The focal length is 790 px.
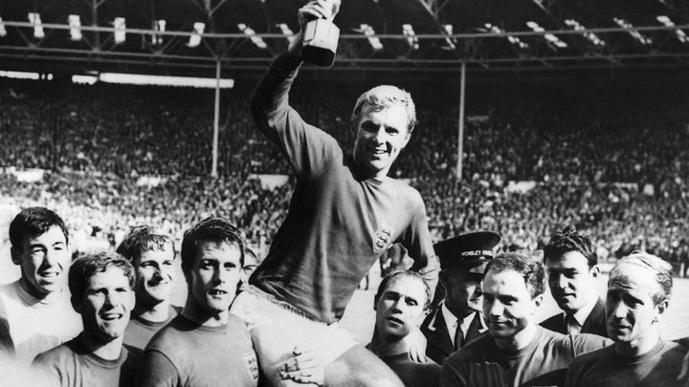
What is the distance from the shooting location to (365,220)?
3.73 m

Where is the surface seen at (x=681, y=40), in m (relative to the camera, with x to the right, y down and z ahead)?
(10.33, -4.69, 24.31)

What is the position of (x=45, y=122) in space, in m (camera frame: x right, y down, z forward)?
(-10.88, -2.58, 28.91)

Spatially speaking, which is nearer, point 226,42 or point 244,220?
point 244,220

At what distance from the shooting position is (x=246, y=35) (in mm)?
23688

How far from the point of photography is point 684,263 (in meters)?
18.8

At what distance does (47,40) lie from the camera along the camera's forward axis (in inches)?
1100

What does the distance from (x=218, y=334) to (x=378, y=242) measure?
864mm

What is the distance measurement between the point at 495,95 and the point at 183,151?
11313 mm

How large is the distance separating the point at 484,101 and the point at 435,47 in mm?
2922

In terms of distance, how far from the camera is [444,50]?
27.5 metres

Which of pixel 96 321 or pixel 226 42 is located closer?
pixel 96 321

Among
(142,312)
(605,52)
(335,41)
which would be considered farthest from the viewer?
(605,52)

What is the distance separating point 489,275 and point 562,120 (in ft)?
81.6

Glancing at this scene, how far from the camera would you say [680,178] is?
953 inches

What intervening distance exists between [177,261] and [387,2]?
10658 mm

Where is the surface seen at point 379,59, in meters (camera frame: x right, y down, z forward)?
(1.19, -4.55, 26.95)

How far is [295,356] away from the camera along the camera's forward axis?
11.8 ft

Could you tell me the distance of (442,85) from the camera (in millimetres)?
28719

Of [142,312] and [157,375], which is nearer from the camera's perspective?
[157,375]

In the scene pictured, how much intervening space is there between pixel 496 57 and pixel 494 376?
25.2 metres

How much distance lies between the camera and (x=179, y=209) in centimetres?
2516

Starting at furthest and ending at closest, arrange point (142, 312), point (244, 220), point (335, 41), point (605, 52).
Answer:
point (605, 52)
point (244, 220)
point (142, 312)
point (335, 41)
